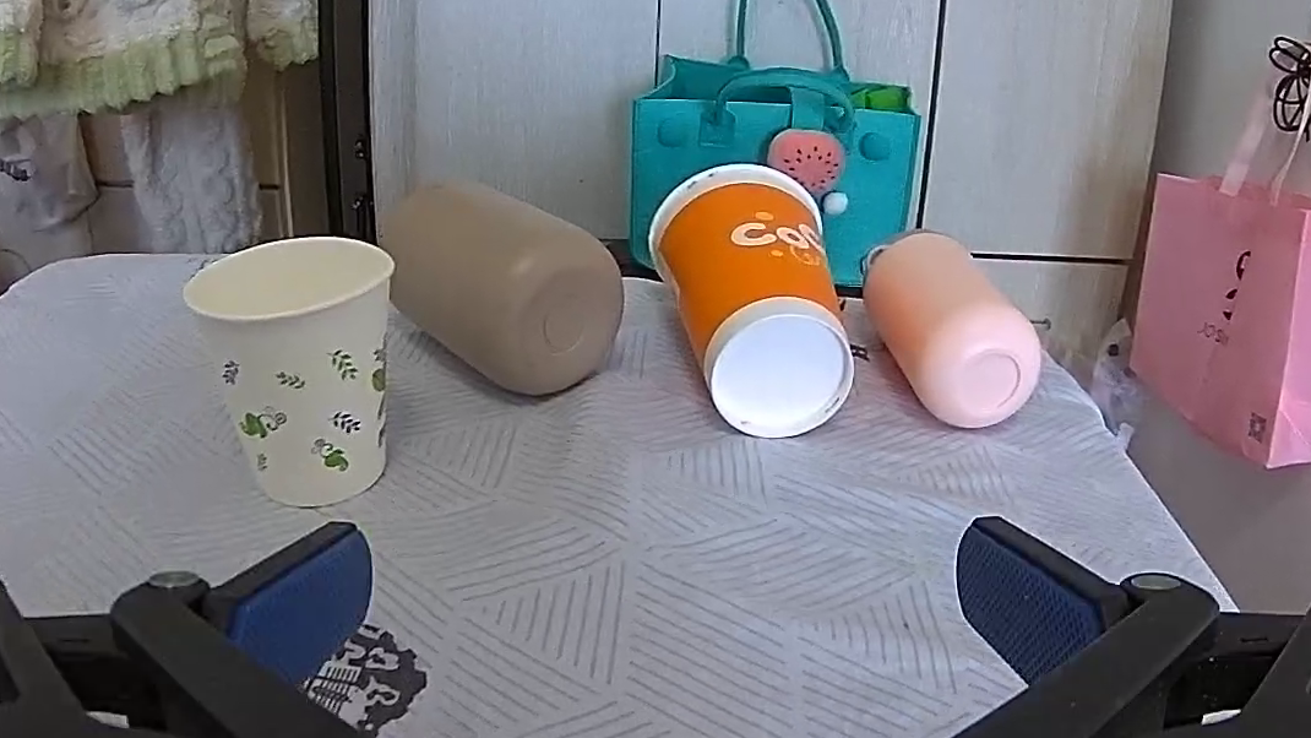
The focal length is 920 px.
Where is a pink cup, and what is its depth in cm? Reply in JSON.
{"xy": [958, 338], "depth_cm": 36.4}
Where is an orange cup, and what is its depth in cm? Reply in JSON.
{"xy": [734, 239], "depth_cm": 39.9}
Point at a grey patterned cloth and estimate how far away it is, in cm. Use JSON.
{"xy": [619, 589], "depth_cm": 27.7}
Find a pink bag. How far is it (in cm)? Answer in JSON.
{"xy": [1238, 289], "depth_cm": 82.0}
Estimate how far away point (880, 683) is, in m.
0.244
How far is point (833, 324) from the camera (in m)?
0.352
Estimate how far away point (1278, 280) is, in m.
0.733
